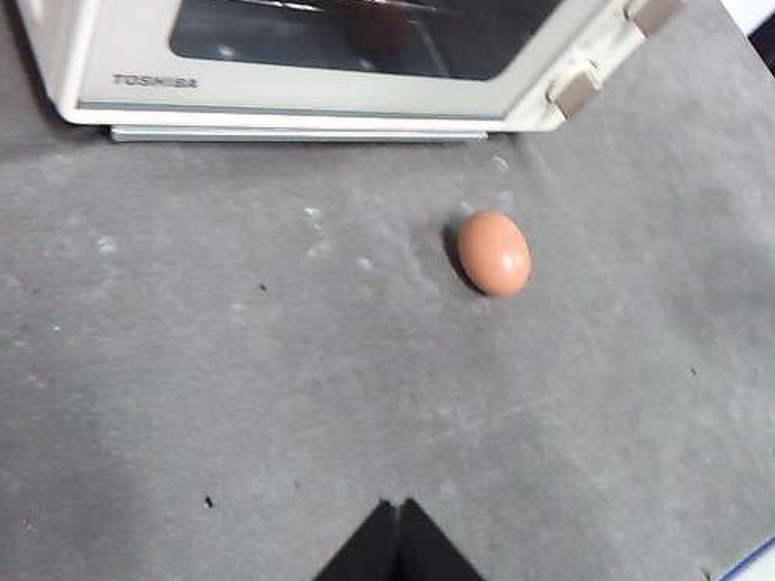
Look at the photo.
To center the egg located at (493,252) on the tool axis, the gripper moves 0.059 meters to the right and 0.030 meters down.
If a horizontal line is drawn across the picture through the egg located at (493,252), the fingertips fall below it.
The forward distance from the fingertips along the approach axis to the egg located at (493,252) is 0.340 meters.
